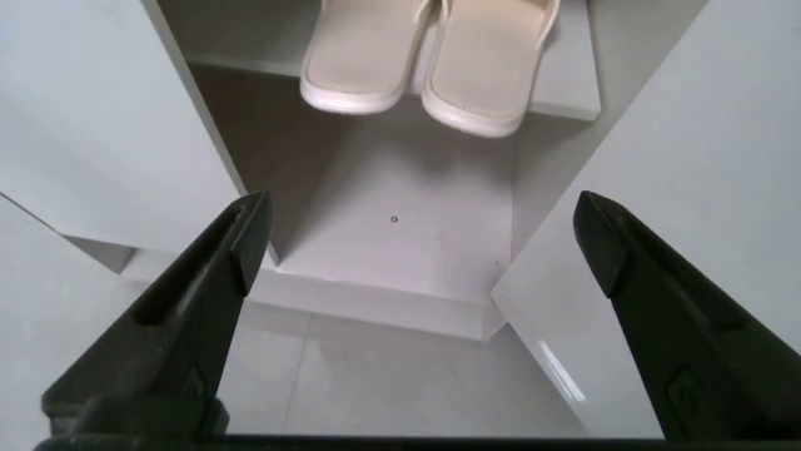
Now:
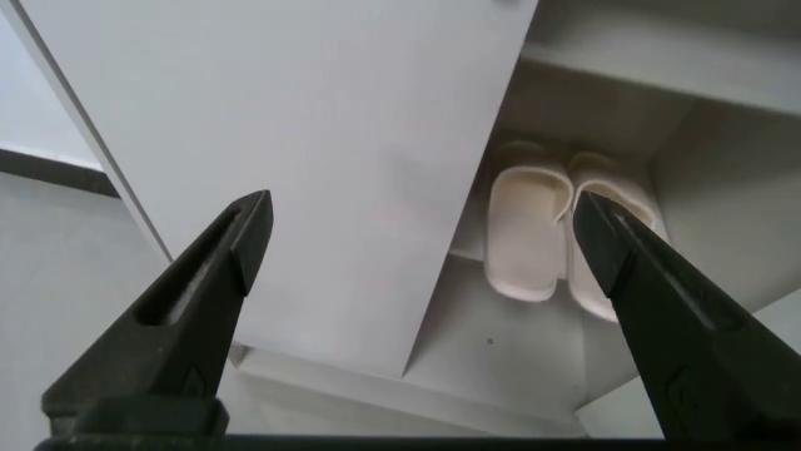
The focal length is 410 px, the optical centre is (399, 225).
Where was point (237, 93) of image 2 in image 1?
out of view
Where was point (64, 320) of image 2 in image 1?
out of view
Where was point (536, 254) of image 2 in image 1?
[378, 52]
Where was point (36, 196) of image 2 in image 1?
out of view
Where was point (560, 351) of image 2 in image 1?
[481, 224]
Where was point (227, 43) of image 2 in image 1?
out of view
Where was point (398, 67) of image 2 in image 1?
out of view
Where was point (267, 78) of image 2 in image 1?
out of view
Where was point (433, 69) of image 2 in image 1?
out of view
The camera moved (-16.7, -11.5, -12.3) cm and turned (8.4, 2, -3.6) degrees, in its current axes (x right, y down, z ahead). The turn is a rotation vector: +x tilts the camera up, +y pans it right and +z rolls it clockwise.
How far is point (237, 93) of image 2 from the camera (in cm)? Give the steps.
Same point in image 1: out of view, so can't triangulate
Estimated depth ~ 21.7 cm
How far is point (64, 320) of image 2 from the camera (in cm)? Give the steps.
Same point in image 1: out of view, so can't triangulate
Estimated depth ~ 79.0 cm
